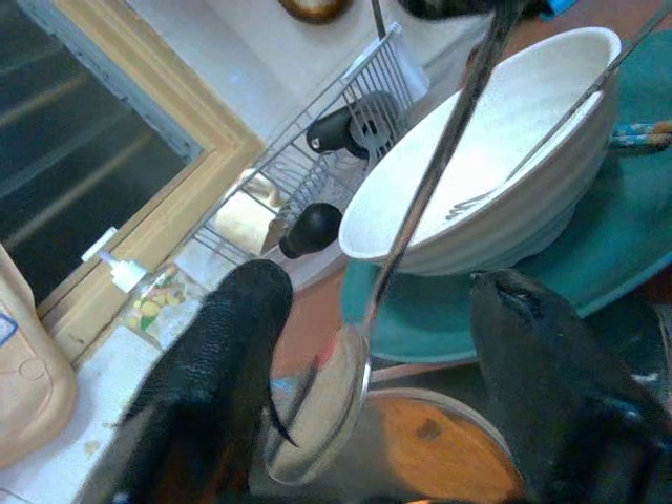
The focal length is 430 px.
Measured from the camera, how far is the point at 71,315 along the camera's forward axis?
1.569 ft

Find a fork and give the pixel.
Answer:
[552,130]

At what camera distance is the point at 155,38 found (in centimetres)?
67.3

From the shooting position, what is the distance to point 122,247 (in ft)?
1.863

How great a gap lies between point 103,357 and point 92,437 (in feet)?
0.271

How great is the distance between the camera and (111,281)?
51.4 cm

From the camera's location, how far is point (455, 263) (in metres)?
0.191

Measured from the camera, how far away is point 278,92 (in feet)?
2.652

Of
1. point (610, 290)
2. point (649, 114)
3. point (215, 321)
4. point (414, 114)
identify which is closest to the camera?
point (215, 321)

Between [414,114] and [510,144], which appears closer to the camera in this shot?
[510,144]

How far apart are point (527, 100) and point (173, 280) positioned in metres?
0.343

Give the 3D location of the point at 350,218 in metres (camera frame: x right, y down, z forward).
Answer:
(0.007, -0.024, 0.285)

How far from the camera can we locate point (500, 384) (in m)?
0.086

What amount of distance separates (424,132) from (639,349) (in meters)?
0.201

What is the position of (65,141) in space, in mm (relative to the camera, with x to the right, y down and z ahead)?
(-400, -167, 608)

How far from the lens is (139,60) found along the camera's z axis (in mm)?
669

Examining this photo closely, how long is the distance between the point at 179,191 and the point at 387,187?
44.9cm

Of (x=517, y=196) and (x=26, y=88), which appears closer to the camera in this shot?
(x=517, y=196)

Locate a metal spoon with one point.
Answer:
(336, 389)
